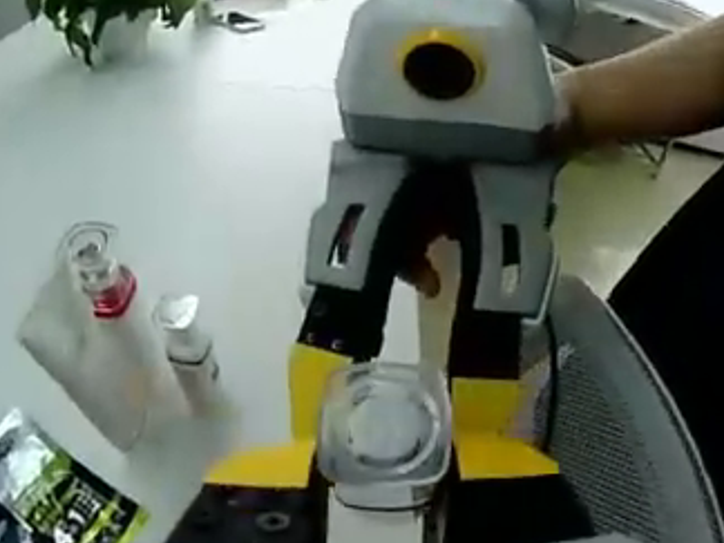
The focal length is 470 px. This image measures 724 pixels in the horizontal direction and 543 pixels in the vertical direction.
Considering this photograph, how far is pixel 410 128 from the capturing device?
162 mm

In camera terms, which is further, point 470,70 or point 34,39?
point 34,39

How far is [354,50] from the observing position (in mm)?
143

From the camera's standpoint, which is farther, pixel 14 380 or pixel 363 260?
pixel 14 380

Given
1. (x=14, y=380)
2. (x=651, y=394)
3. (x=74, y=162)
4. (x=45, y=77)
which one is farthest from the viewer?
(x=45, y=77)

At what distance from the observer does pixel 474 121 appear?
0.502 feet

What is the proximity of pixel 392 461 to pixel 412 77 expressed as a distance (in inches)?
4.56

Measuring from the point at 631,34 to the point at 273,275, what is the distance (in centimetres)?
219.5

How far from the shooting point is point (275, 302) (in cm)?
45.0

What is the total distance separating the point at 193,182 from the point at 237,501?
54.9cm

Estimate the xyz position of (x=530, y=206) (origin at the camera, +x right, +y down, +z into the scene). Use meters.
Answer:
(0.061, -0.023, 0.162)

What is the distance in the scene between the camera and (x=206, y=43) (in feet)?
3.039

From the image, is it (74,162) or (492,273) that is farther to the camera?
(74,162)

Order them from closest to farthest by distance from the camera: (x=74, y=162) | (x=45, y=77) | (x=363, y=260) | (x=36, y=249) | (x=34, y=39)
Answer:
(x=363, y=260) < (x=36, y=249) < (x=74, y=162) < (x=45, y=77) < (x=34, y=39)

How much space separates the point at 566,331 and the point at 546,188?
160 mm

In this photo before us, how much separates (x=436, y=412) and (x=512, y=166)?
0.108m

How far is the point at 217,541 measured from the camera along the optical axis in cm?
6.6

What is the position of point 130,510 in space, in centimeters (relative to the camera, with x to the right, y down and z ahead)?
(-17.0, 18.5, 29.1)

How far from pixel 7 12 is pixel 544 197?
3.202 m

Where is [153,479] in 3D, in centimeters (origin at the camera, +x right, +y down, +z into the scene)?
(-15.8, 16.4, 31.4)

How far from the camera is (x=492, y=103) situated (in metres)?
0.147

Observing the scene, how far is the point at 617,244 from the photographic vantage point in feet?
5.873

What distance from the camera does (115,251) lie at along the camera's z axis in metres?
0.470
